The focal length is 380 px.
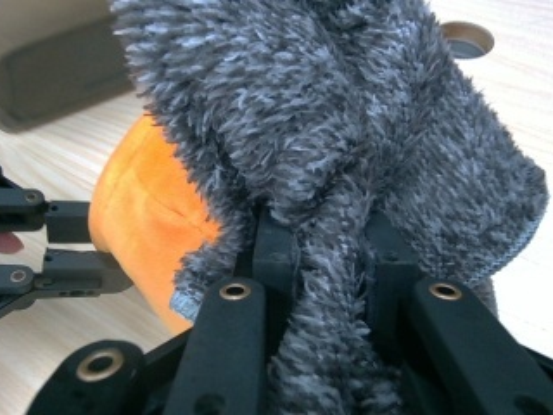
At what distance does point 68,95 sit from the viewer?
0.292 m

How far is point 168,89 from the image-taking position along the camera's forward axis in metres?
0.082

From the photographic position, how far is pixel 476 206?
0.103 m

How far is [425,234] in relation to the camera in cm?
10.3

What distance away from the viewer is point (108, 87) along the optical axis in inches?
11.79

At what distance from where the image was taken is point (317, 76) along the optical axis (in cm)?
8.4

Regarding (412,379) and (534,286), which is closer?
(412,379)

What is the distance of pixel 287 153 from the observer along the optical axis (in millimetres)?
84

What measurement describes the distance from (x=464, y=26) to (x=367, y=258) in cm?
31.3

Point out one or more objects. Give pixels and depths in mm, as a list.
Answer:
- orange plush (144, 215): 135 mm

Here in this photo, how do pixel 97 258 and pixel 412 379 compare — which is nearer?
pixel 412 379

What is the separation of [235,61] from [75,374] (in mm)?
65

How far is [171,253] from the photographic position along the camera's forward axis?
118 mm

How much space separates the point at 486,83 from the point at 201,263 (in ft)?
0.882

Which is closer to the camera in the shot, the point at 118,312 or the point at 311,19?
the point at 311,19

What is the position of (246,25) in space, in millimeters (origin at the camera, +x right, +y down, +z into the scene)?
(-7, -40, 82)

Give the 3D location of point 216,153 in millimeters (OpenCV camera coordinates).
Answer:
(-14, -13, 87)

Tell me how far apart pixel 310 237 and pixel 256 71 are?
3.8cm
